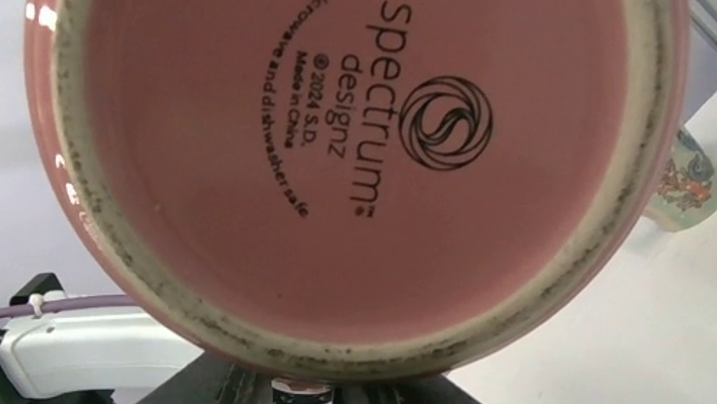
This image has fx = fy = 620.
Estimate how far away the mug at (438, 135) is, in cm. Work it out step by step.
True span ≈ 9.2 cm
Endpoints: (36, 135), (673, 135)
Span in pixels = 673 - 36 = 637 px
Depth = focal length × true span / span in pixels = 620 × 9.2 / 637 = 9.0 cm
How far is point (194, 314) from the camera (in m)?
0.095
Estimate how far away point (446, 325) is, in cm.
9.7
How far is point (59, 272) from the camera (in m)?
0.817
